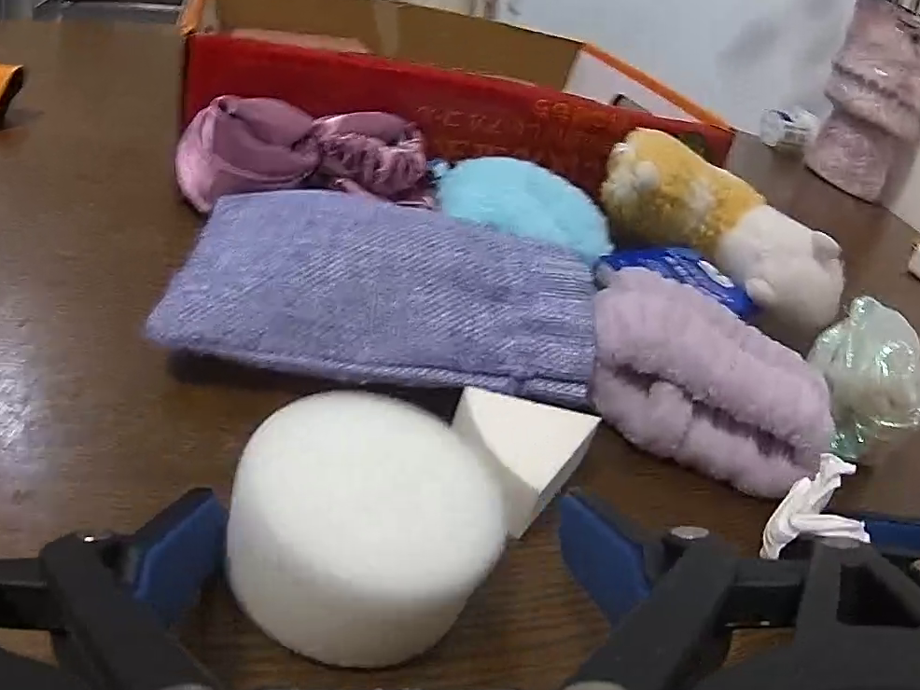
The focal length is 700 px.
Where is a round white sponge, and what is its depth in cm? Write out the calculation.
Pixel: (365, 528)
Endpoints: (239, 459), (470, 597)
Size in pixels = √((470 - 239)² + (597 - 459)²) = 269 px
Physical size ≈ 5.4 cm
Depth = focal length · physical size / size in pixels = 700 · 5.4 / 269 = 14.1 cm
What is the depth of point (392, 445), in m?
0.15
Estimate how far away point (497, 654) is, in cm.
15.5
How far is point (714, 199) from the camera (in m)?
0.32
